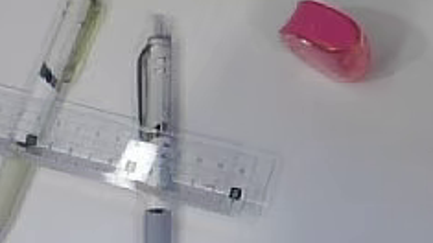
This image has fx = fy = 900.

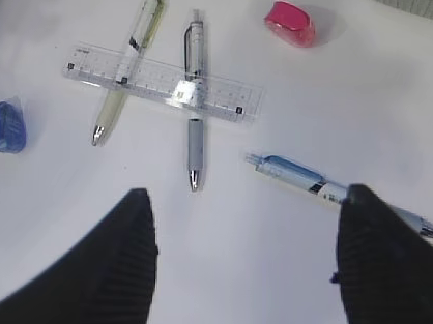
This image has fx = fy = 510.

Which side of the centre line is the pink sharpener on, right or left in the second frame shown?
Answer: Right.
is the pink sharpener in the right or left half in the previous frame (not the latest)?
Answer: Right.
